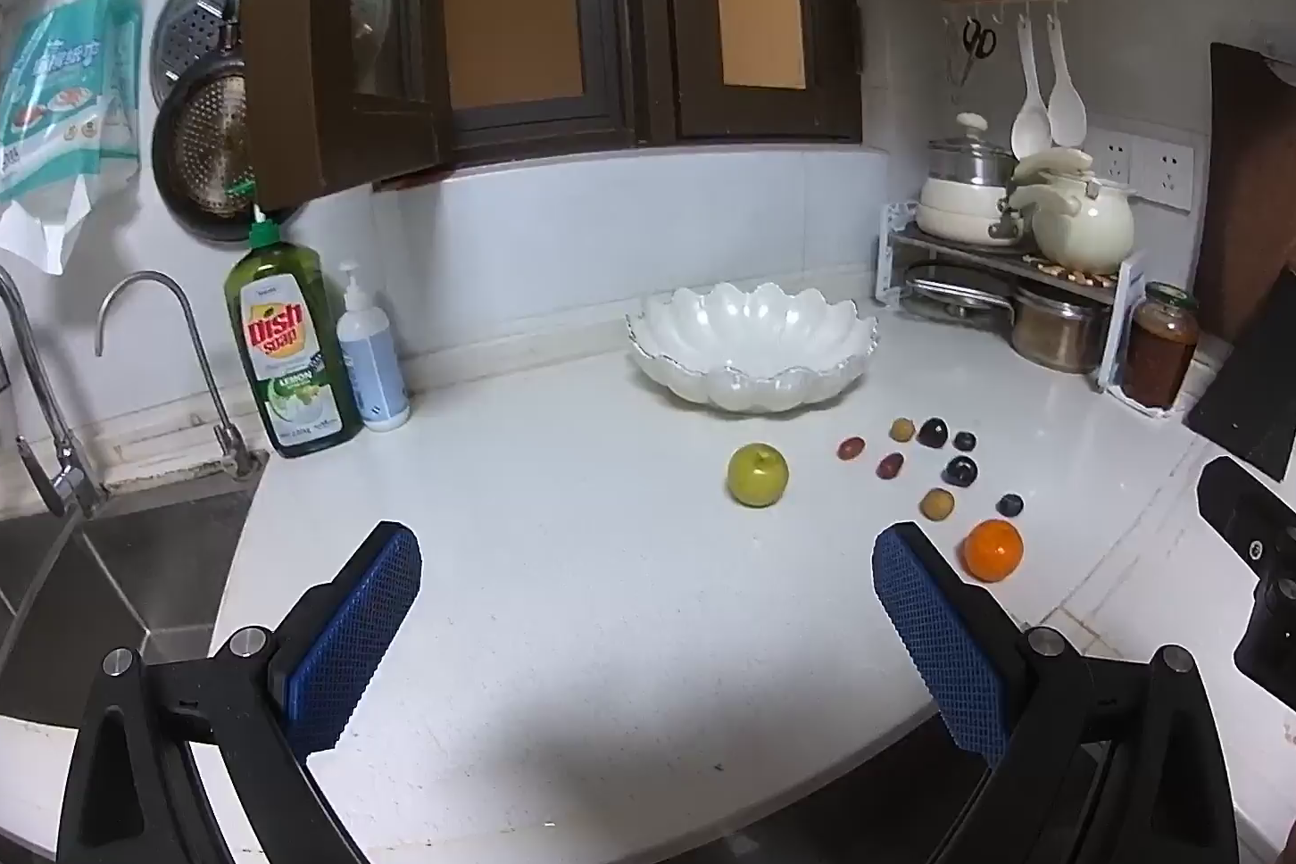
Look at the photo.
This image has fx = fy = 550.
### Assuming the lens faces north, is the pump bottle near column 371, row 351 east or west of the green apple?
west

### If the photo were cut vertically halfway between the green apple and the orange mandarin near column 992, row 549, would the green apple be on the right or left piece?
left

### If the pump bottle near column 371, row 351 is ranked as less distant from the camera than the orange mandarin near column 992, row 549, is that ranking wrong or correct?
wrong

